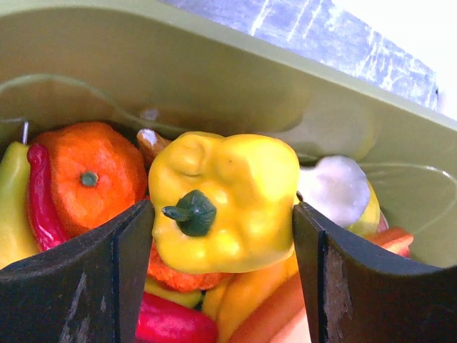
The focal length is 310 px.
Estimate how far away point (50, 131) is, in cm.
17.0
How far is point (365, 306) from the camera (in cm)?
6.9
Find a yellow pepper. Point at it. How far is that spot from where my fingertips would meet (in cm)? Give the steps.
Where the fingertips would meet: pixel (224, 209), depth ~ 14.9 cm
Yellow pepper: pixel (223, 180), depth ~ 13.9 cm
Forward = object depth - fingertip depth = 13.9 - 14.9 = -1.0 cm
Right of the fingertips ~ 0.0 cm
Down from the fingertips ~ -1.4 cm
Straight-line distance = sqrt(forward**2 + right**2 + down**2) = sqrt((-1.0)**2 + 0.0**2 + (-1.4)**2) = 1.7 cm
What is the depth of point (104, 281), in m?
0.09
